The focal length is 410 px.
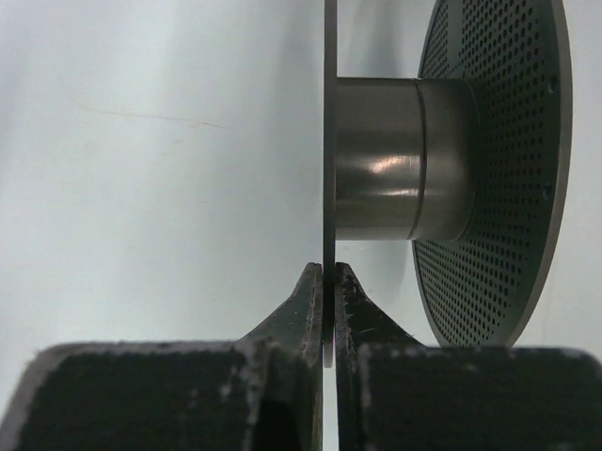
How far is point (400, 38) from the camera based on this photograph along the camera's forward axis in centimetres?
32.4

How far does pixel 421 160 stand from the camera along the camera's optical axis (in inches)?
7.02

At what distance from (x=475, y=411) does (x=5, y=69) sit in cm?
48.7

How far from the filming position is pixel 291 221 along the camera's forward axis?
12.90 inches

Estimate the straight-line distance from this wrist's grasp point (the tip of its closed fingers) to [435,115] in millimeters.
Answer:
90

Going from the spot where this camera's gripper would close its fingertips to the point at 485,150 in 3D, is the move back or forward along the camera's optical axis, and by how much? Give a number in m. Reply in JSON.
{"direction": "forward", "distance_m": 0.022}

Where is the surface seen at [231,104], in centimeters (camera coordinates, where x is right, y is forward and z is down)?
(-5.8, 34.7, -10.2)

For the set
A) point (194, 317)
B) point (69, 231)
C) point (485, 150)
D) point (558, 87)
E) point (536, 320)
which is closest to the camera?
point (558, 87)

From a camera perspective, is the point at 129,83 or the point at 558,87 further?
the point at 129,83

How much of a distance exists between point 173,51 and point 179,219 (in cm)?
14.9

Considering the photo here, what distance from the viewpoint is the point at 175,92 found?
358 millimetres

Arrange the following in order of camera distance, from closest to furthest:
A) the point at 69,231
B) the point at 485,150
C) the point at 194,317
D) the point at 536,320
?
1. the point at 485,150
2. the point at 536,320
3. the point at 194,317
4. the point at 69,231

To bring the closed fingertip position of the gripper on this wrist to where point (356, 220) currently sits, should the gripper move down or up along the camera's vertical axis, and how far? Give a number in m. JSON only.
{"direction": "up", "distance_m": 0.020}

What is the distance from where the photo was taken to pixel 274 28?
346mm

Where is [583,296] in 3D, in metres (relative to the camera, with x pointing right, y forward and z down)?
(0.208, 0.280, 0.052)

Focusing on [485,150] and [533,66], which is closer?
[533,66]

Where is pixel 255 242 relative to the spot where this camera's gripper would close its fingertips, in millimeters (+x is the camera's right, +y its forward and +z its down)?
(-47, 183, -4)

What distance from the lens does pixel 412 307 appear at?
11.95 inches

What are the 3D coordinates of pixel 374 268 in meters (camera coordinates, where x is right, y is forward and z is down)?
(0.058, 0.311, 0.033)

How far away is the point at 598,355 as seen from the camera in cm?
27.5

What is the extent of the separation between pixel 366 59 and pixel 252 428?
0.339 meters

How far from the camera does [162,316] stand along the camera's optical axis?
1.119ft

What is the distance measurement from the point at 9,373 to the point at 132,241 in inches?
6.14

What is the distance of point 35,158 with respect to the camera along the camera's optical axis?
1.240ft

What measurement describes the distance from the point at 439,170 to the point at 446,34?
0.283ft

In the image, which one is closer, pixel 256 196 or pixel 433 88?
pixel 433 88
